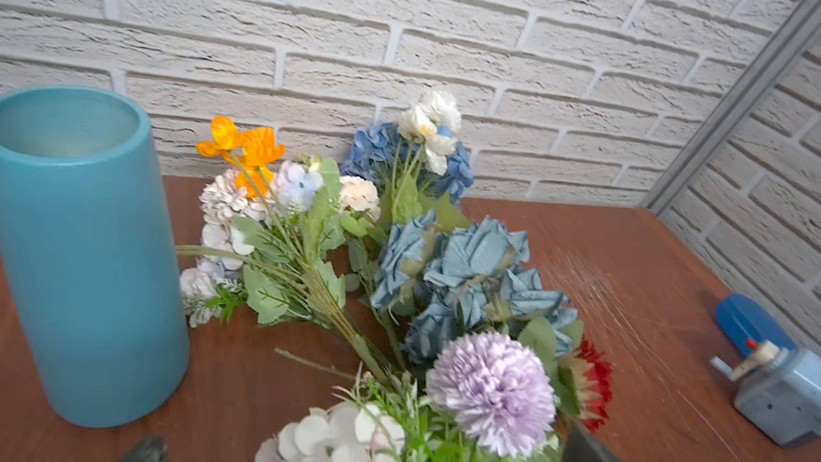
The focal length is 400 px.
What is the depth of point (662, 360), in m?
0.476
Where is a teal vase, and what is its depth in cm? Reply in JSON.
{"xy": [63, 142], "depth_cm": 22.0}
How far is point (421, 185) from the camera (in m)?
0.488
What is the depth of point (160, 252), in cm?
24.4
